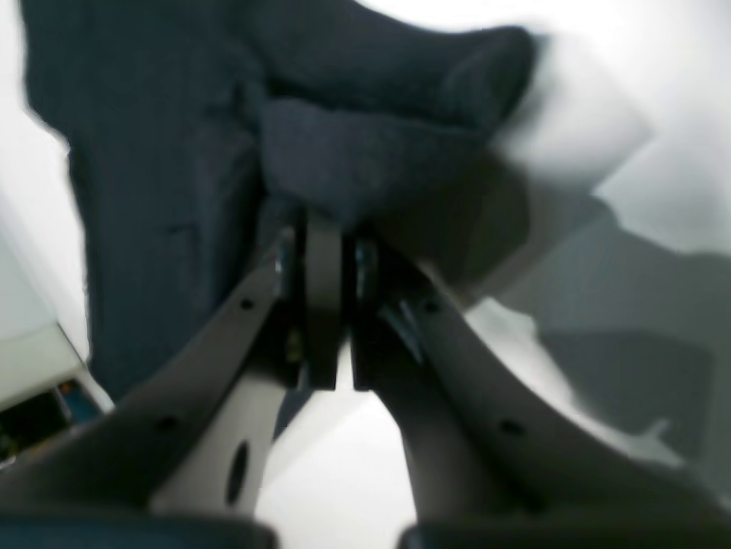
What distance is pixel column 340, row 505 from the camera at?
I'd say 27.7 centimeters.

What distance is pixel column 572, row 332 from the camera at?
I'd say 14.1 centimeters.

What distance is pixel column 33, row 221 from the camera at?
I'd say 55.7 centimeters.

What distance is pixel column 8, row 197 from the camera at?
I'd say 60.3 centimeters.

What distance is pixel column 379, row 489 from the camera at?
I'd say 24.0 centimeters.

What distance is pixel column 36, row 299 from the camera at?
I'd say 70.0 centimeters.

